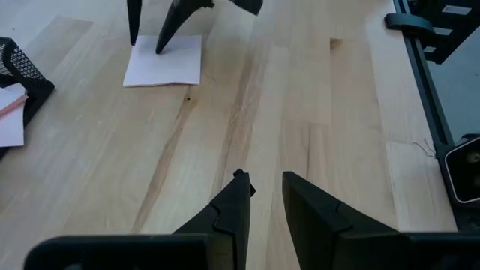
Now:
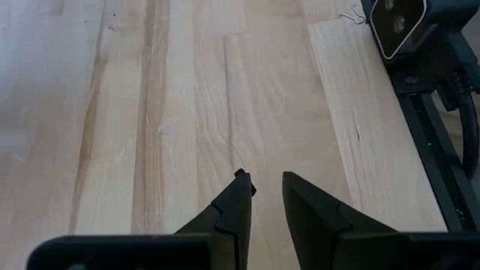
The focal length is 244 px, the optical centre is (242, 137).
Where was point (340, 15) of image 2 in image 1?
[414, 143]
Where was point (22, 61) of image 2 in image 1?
[113, 74]
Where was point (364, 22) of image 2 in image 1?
[434, 157]
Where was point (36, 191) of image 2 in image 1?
[94, 211]
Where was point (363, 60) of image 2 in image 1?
[432, 191]
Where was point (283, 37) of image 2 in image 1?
[363, 144]
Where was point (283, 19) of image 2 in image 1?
[364, 127]
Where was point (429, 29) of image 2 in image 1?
out of view
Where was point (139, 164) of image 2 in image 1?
hidden
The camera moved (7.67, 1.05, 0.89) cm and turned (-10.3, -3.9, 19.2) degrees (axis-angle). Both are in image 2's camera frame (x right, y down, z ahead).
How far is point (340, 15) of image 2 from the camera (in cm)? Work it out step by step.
Match in image 1: (414, 143)
Lens distortion: small
Without the rotation = (414, 143) rotated by (10.3, 3.9, -19.2) degrees = (430, 33)
Parallax in x = 430 − 340 = 90 px
Pixels from centre = 430 − 242 = 188 px
Depth = (focal length × move right − pixels from centre × move ahead) / parallax = (244 × 7.67 − 188 × 0.89) / 90 = (1871.48 − 167.32) / 90 = 1704.16 / 90 = 18.9 cm
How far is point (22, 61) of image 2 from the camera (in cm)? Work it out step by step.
Match in image 1: (113, 74)
Lens distortion: small
Without the rotation = (113, 74) rotated by (10.3, 3.9, -19.2) degrees = (107, 74)
Parallax in x = 107 − 22 = 85 px
Pixels from centre = 107 − 242 = -135 px
Depth = (focal length × move right − pixels from centre × move ahead) / parallax = (244 × 7.67 − (-135) × 0.89) / 85 = (1871.48 − (-120.15)) / 85 = 1991.63 / 85 = 23.4 cm
